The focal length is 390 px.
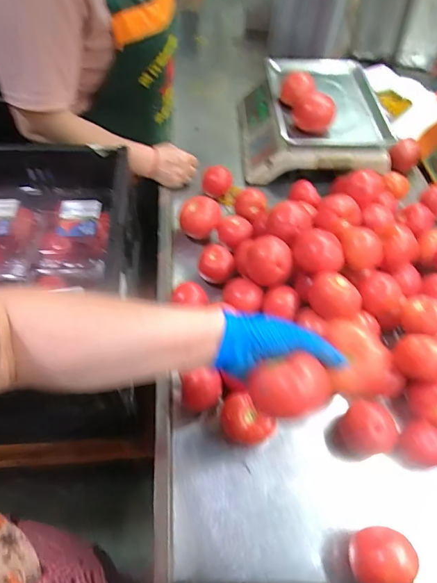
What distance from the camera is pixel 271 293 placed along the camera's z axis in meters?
0.662

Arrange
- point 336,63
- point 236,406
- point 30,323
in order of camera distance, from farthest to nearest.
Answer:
point 336,63
point 236,406
point 30,323

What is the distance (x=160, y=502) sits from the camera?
52.5 cm

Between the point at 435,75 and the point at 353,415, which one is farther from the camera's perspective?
the point at 435,75

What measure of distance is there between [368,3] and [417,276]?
814 millimetres

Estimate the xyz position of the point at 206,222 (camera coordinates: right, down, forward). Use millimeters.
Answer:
(-23, -134, 769)

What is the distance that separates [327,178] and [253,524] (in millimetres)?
707

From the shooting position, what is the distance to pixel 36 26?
2.220ft

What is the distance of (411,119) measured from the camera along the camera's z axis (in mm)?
1063

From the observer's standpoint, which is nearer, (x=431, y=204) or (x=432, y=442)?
(x=432, y=442)

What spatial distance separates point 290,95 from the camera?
2.778ft

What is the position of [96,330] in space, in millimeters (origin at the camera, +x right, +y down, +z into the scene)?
(-108, 35, 345)

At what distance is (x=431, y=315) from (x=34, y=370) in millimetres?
555

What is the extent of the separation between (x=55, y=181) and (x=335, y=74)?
2.394ft

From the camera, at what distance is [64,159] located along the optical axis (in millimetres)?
670

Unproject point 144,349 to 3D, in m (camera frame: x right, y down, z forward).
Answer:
(-0.069, 0.055, 0.364)

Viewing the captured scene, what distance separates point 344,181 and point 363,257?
0.202m

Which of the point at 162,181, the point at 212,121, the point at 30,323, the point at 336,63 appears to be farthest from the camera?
the point at 212,121

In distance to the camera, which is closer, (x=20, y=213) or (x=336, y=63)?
(x=20, y=213)

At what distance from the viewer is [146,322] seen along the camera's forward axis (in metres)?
0.368

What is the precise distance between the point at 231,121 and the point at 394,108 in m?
0.435

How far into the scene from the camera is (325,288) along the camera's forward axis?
0.612 meters

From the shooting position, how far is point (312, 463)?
1.941 feet
